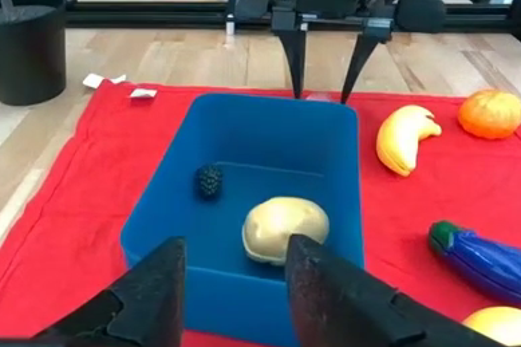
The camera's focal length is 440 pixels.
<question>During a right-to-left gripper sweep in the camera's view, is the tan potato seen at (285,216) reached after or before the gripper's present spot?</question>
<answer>before</answer>
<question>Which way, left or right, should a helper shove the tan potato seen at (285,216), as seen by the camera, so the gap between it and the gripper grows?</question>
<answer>right</answer>
